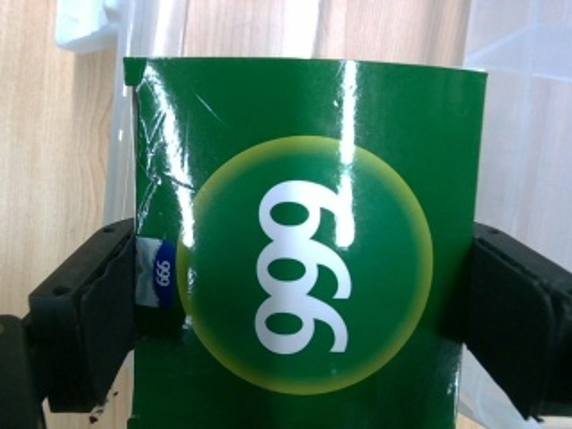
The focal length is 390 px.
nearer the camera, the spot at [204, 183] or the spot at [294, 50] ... the spot at [204, 183]
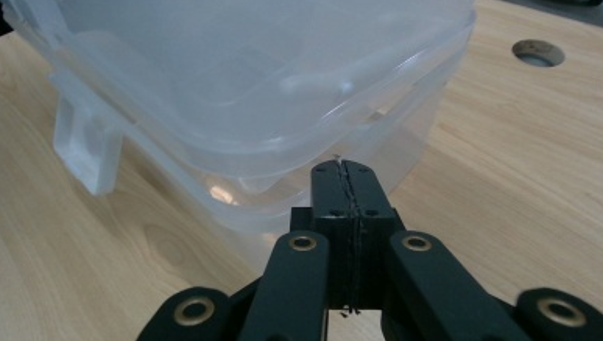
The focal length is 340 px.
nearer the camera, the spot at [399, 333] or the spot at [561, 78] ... the spot at [399, 333]
